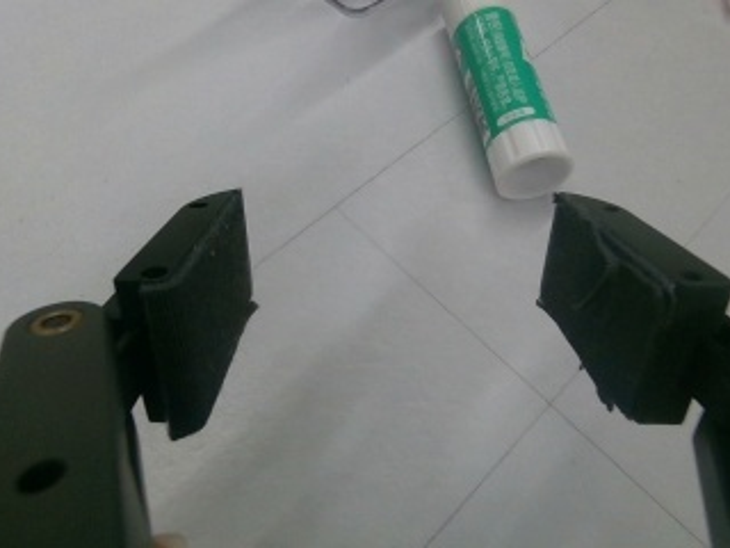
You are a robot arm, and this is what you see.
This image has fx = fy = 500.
Prompt: Find the depth of the green label at 503,97. Give it in centimeters.
Response: 16.6 cm

Prompt: Has the surface at 277,489 got more than 30 cm of space between it and the camera? Answer yes or no.
Response: no

Prompt: What distance is there between the surface at 277,489 and the green label at 503,97? Give it in centimeters.
Response: 14.0 cm

